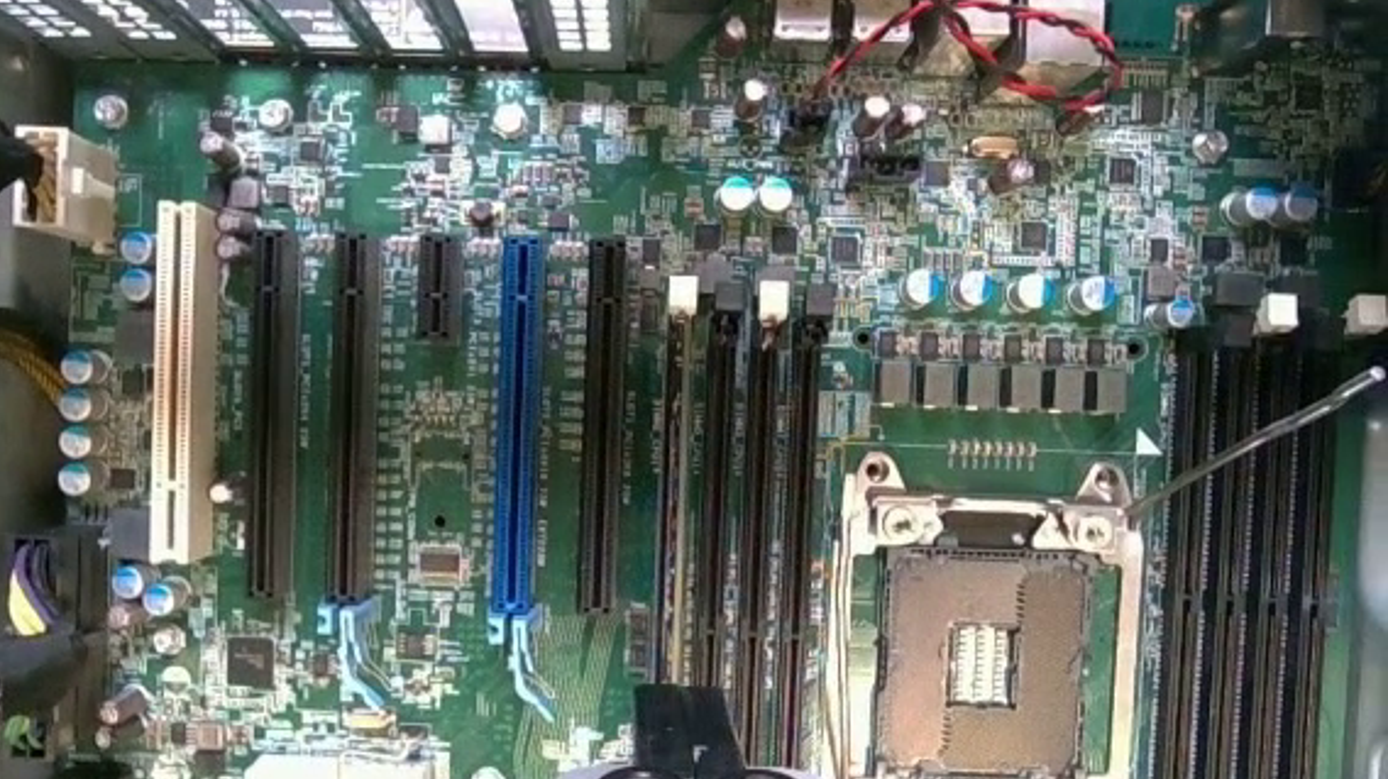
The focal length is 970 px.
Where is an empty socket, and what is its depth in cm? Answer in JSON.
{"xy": [986, 665], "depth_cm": 23.8}
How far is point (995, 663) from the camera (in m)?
0.237
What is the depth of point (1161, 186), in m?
0.235
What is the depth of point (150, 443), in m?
0.242
